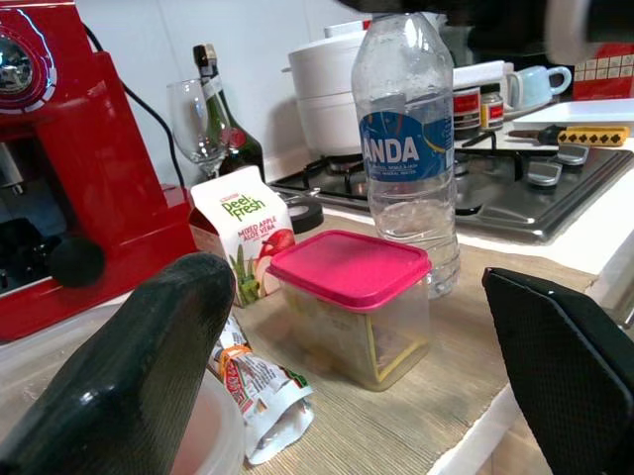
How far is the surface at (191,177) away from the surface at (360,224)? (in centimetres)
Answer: Roughly 27.3 cm.
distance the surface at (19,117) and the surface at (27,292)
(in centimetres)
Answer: It comes to 16.1 cm.
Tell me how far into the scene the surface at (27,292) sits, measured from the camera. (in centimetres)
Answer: 38.0 cm.
